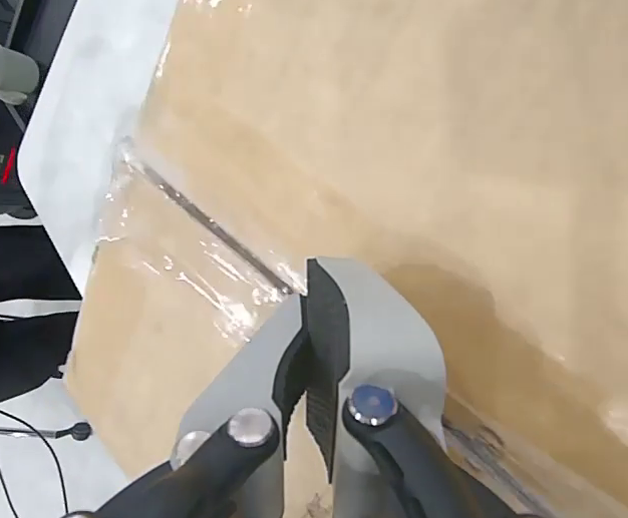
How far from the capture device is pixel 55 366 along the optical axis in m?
0.96

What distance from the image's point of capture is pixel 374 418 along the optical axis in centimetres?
7.8

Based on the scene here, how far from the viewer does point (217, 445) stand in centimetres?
7.9

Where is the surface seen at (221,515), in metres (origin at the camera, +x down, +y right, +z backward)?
(0.040, -0.015, -0.075)

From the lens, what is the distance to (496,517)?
7.3 centimetres

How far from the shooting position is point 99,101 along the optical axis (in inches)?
17.66

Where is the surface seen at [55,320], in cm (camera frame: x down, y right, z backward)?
(12.8, -52.6, -98.5)

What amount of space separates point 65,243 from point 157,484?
18.69 inches

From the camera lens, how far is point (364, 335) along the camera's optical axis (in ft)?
0.31

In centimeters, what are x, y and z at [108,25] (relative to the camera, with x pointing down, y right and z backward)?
(-20.9, -18.7, -43.5)

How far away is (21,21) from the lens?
797 millimetres

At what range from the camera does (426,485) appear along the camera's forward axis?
0.07m

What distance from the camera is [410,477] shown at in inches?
2.81
